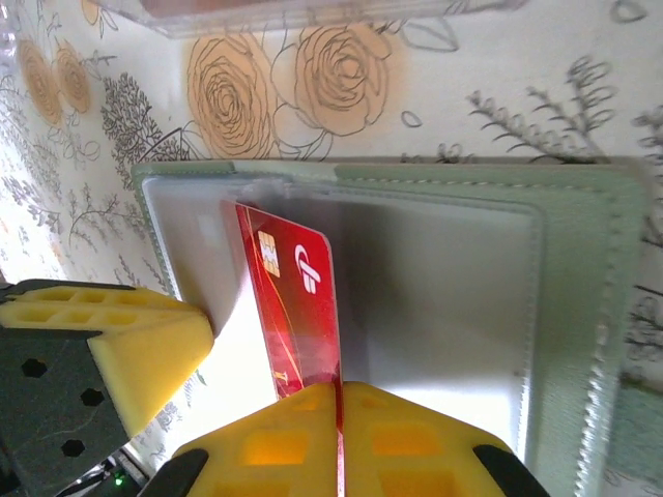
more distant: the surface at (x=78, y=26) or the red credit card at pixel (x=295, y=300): surface at (x=78, y=26)
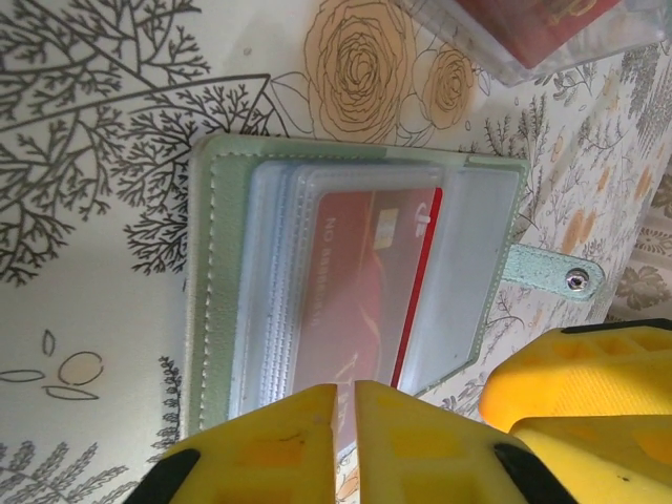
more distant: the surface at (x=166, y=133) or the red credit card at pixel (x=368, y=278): red credit card at pixel (x=368, y=278)
